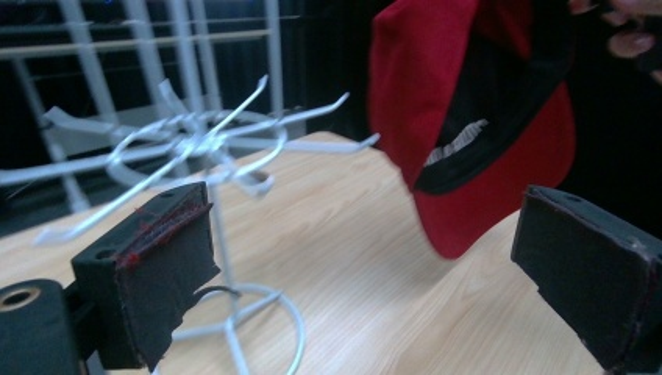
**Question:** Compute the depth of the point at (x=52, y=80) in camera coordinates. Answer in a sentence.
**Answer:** That's 1.587 meters.

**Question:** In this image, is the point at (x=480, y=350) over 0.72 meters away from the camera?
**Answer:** no

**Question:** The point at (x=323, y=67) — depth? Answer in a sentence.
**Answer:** The point at (x=323, y=67) sits about 1.593 meters away.

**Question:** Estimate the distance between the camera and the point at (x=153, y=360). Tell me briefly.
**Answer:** Roughly 0.069 meters.

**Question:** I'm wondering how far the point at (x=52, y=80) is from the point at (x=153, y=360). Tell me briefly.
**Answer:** Looks like 2.057 meters.

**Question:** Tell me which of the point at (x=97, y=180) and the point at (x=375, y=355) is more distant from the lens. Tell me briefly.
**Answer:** Looks like the point at (x=97, y=180).

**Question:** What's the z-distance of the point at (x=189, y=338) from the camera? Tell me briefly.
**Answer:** Depth: 0.321 meters.

